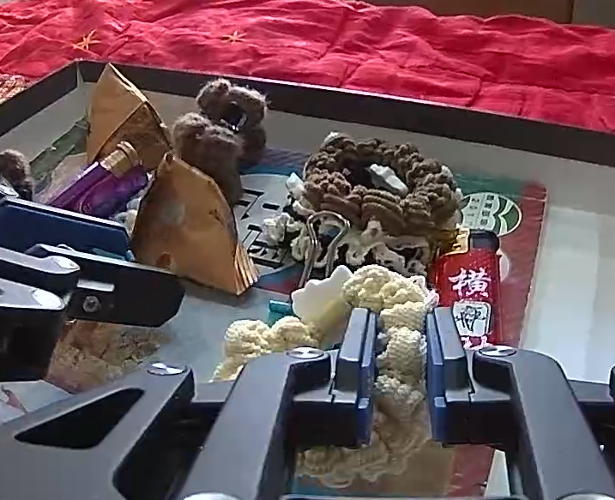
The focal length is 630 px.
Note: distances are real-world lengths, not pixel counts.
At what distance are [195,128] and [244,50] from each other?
203 millimetres

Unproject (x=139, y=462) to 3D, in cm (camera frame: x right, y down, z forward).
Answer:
(-2.1, 2.6, 7.2)

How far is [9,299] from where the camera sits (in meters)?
0.126

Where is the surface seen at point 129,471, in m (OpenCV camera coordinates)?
(-0.021, 0.026, 0.069)

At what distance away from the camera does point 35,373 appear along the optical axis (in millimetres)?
135

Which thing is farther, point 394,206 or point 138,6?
point 138,6

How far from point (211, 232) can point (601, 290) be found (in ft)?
0.471

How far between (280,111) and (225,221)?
0.334 feet

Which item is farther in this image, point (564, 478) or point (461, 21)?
point (461, 21)

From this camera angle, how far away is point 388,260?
0.714ft

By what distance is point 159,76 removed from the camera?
1.105ft

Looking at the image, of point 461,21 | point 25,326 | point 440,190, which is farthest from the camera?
point 461,21

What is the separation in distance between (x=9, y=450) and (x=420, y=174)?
0.203 meters

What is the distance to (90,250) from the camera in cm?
20.8

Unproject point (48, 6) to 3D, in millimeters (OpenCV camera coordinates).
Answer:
(-280, -243, 597)

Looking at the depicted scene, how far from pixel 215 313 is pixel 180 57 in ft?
0.919

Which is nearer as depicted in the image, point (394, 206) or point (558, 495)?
point (558, 495)

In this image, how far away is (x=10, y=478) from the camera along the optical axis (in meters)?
0.063

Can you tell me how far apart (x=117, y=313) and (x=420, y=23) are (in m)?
0.365

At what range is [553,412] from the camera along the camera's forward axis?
7.7 cm

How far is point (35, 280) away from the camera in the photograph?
0.148 meters

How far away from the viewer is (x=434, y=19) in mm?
455

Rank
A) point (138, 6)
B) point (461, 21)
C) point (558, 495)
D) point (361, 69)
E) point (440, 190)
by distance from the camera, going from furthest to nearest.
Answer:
point (138, 6)
point (461, 21)
point (361, 69)
point (440, 190)
point (558, 495)
